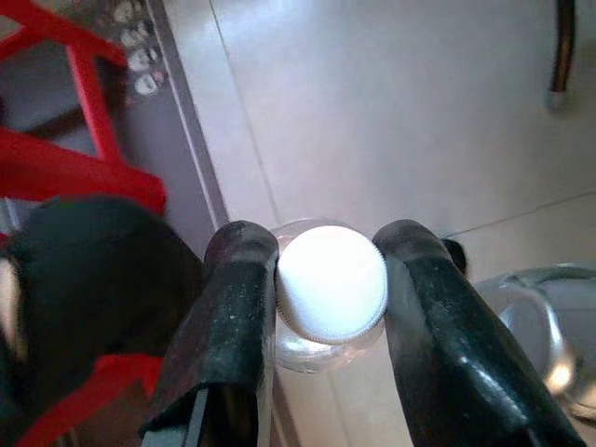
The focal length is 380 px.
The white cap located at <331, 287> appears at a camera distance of 0.085 m.
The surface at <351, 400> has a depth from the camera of 0.659 m.
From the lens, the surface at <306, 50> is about 0.696 m away.
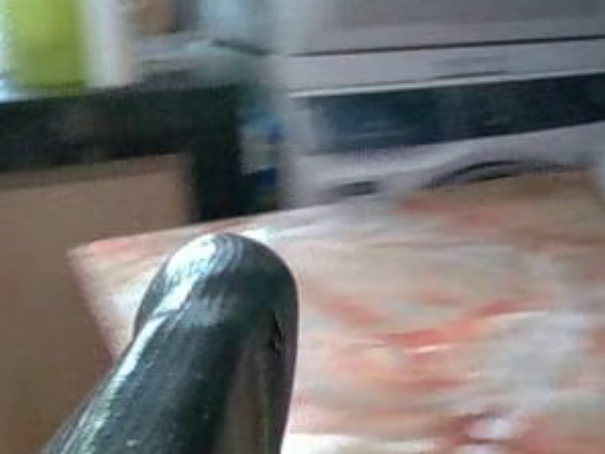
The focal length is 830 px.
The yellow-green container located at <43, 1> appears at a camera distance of 1.227 m.
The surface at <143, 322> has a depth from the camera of 0.091 m.
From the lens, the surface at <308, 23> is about 1.094 m away.
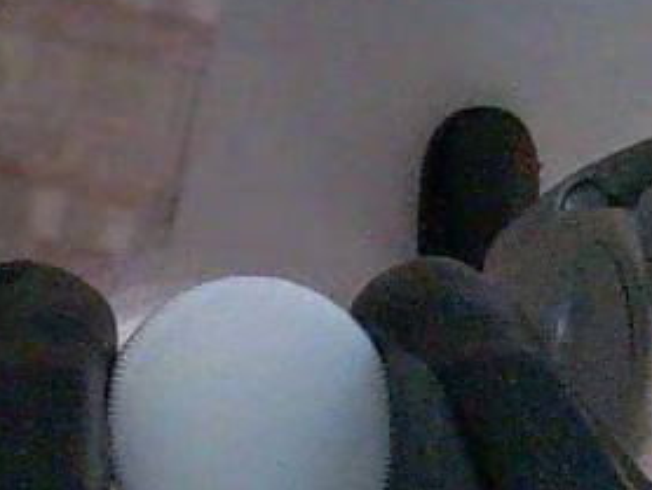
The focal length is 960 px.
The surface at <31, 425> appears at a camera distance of 0.069 m.
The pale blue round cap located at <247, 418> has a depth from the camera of 0.087 m.
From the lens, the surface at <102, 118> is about 0.645 m away.
